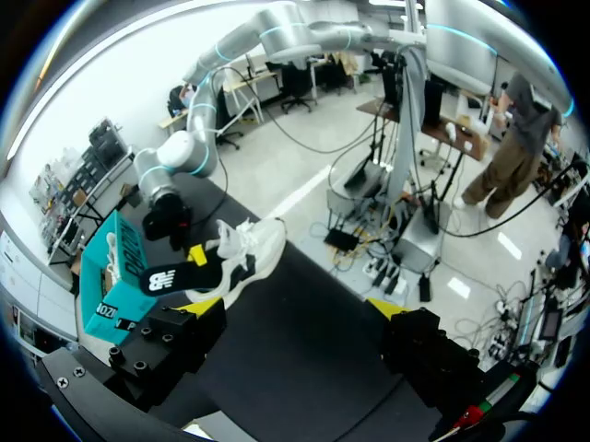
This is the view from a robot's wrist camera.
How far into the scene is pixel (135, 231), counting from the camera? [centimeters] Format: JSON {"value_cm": 60.6}
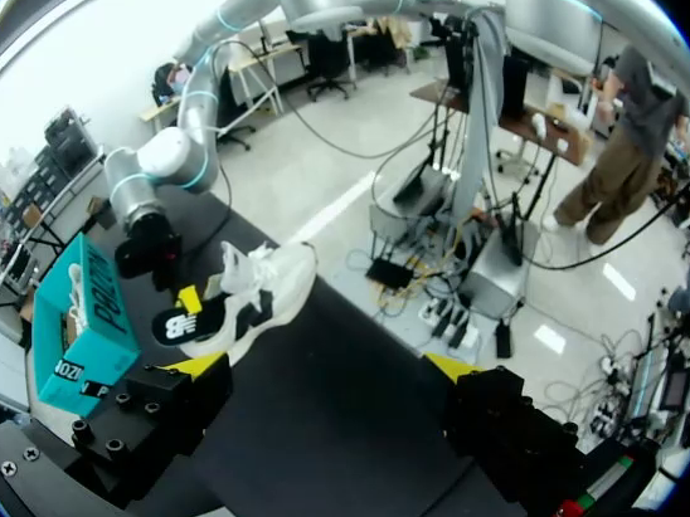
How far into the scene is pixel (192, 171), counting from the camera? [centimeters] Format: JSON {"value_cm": 42.3}
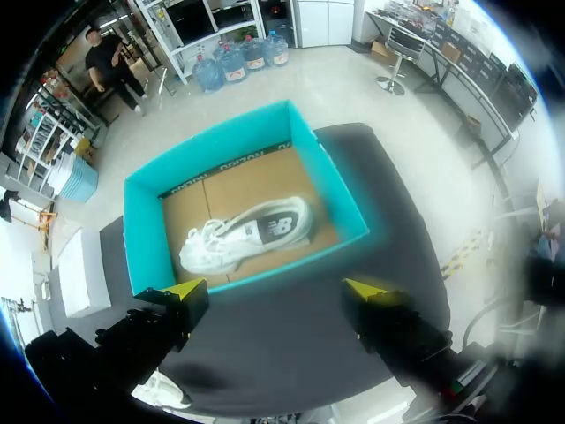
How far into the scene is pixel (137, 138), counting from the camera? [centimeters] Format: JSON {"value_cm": 170.6}
